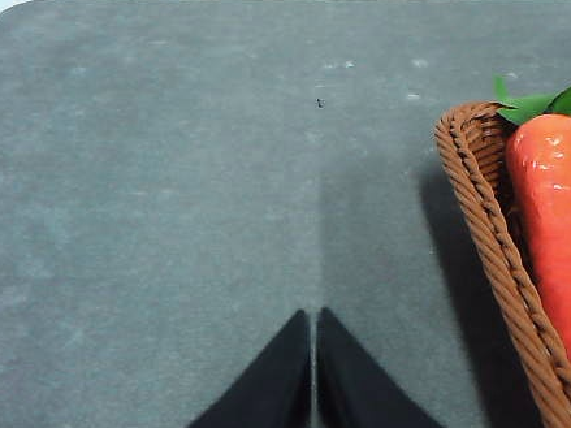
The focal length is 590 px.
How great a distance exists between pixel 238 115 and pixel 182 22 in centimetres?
23.7

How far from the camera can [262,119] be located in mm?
458

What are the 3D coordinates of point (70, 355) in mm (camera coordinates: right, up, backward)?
(-95, -63, -276)

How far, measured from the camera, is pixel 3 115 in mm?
466

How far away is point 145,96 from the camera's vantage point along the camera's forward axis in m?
0.491

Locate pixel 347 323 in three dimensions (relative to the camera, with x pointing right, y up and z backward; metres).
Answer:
(0.030, -0.052, -0.285)

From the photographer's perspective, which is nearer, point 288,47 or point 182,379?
point 182,379

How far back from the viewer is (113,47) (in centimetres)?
58.6

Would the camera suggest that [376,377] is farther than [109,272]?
No

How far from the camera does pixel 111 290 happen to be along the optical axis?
309 mm

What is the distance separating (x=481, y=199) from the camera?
0.825 feet

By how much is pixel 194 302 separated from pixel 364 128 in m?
0.208

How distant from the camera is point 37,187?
15.12 inches

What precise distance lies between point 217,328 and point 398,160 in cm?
18.6

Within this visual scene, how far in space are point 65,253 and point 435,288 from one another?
0.654ft

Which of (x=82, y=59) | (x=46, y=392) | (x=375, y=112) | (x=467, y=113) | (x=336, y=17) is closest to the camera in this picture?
(x=46, y=392)

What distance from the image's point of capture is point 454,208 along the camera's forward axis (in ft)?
1.174

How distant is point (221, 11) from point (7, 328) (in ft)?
1.607

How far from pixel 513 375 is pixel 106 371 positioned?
0.582 feet

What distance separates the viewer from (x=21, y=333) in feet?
0.941

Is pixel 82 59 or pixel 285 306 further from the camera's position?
pixel 82 59

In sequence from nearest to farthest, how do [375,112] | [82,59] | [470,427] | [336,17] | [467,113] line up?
[470,427] → [467,113] → [375,112] → [82,59] → [336,17]

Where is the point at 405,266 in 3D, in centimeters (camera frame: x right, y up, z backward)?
(6.4, -2.8, -31.7)
